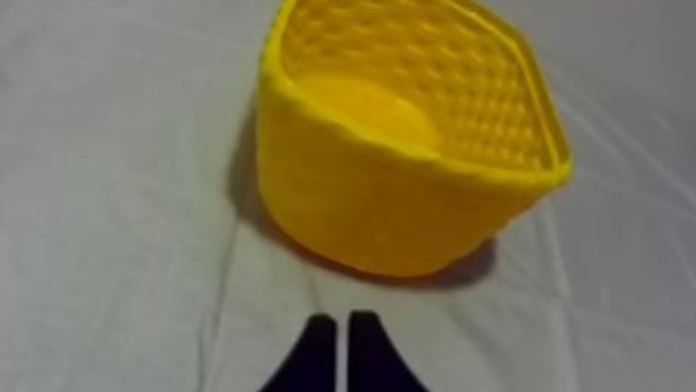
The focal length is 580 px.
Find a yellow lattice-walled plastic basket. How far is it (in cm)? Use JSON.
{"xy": [413, 152], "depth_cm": 23.8}
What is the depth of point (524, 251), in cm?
38.7
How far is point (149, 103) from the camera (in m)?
0.353
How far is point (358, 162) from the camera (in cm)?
24.5
